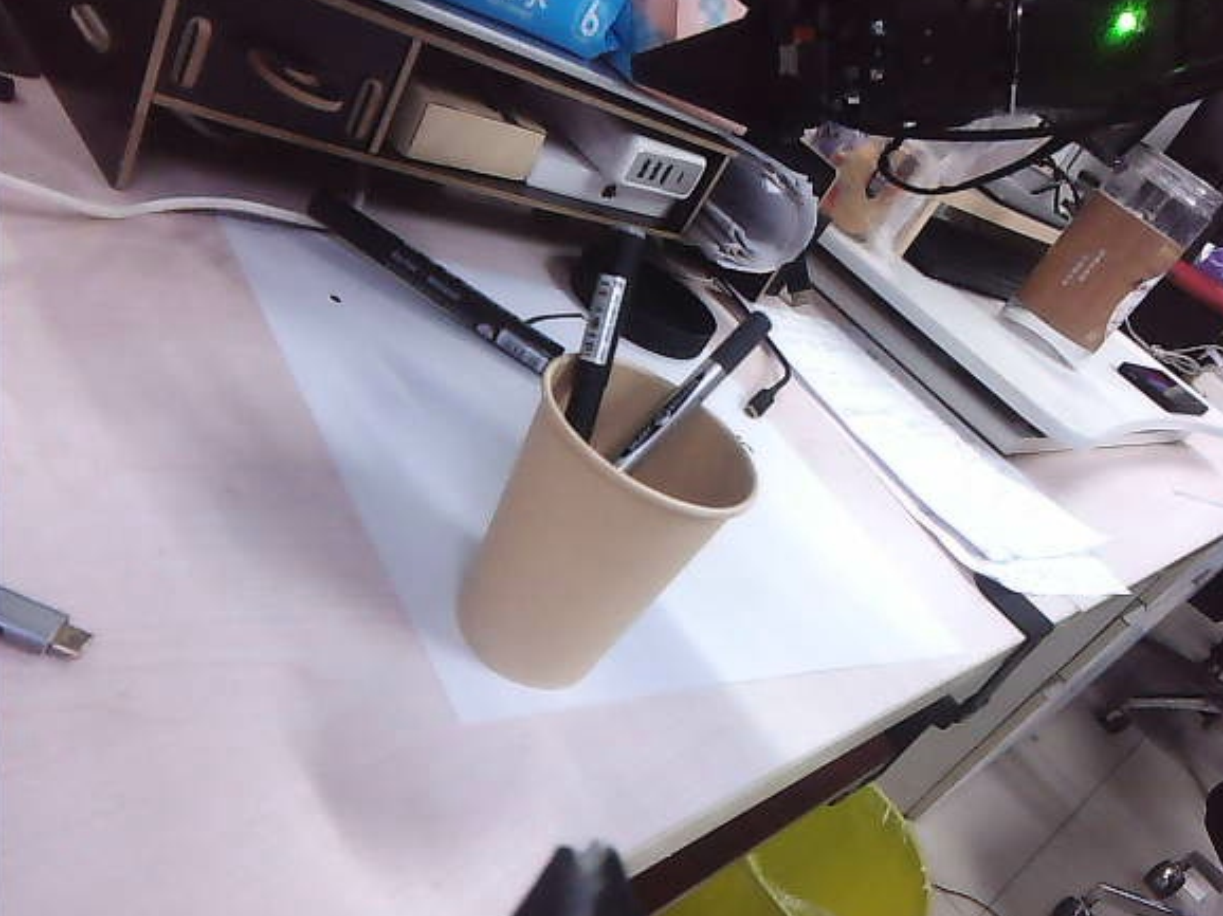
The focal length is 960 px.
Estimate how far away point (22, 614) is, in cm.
23.6
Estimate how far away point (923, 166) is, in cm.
86.8
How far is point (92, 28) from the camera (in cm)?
40.6
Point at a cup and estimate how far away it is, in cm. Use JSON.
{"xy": [589, 540], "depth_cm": 27.6}
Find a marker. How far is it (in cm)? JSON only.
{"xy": [754, 328], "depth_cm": 31.8}
